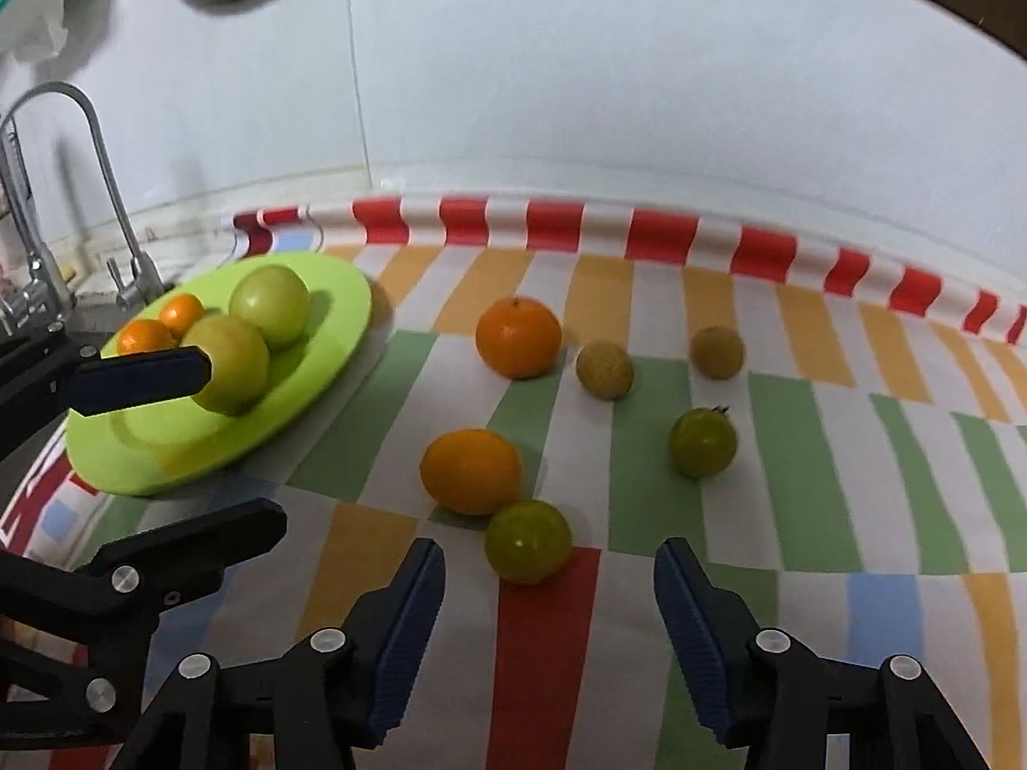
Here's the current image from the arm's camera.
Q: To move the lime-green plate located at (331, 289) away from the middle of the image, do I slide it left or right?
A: left
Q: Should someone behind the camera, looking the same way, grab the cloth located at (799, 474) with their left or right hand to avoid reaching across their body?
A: right
